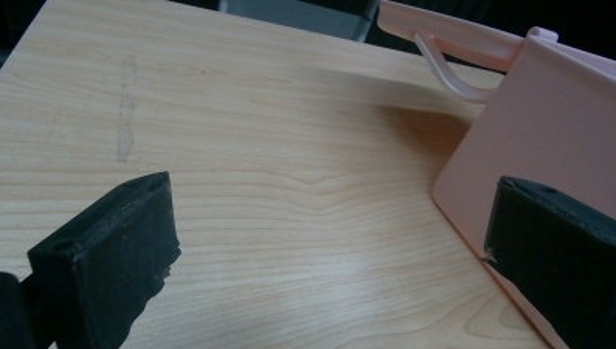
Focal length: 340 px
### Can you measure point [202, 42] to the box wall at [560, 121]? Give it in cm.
34.2

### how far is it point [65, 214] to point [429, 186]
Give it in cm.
26.2

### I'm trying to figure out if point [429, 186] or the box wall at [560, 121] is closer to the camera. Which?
box wall at [560, 121]

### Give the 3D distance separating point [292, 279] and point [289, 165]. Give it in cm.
10.0

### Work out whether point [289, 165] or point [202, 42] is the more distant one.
point [202, 42]

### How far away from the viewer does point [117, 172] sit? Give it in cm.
20.0

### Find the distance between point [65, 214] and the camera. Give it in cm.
16.9

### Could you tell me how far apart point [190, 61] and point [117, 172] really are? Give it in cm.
17.6

